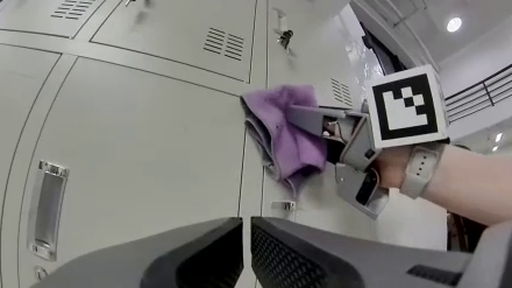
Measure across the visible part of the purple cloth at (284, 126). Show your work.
Real span ≈ 15.9 cm
Endpoints: (276, 88), (298, 192)
Apparent span = √((298 − 276)² + (192 − 88)²) = 106 px
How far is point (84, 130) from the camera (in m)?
0.164
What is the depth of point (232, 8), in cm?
34.1
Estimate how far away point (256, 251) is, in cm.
9.8
